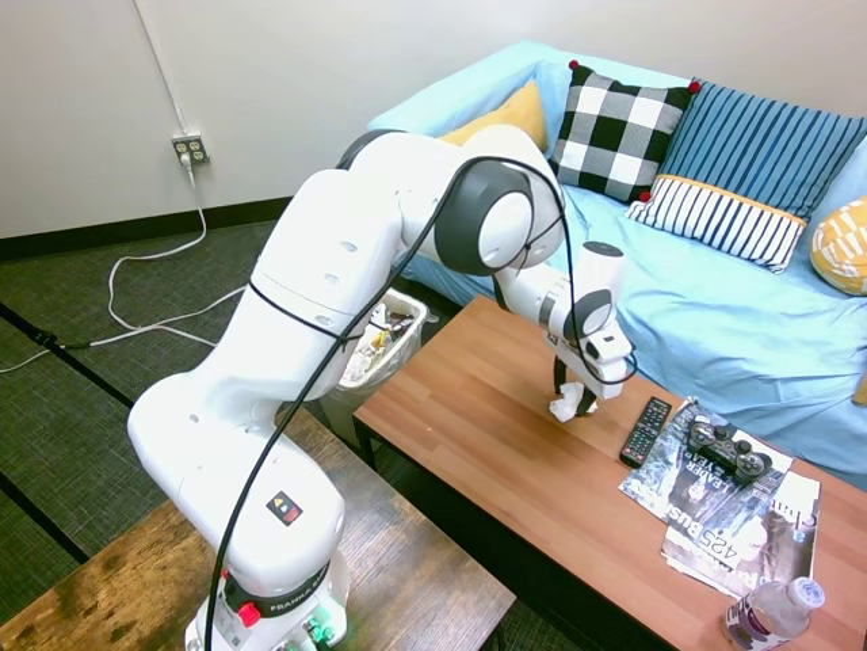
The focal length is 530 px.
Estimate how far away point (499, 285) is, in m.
0.859
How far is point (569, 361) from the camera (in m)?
0.995
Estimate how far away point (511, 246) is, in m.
0.467
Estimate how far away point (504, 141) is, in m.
0.549
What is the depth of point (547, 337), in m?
1.052
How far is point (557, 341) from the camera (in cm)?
102.1
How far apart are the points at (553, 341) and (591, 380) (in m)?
0.125
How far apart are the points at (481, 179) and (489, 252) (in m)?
0.062
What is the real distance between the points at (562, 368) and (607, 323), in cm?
16.8
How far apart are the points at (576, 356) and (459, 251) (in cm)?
57.5
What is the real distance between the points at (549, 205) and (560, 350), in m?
0.488
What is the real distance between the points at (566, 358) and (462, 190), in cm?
62.0
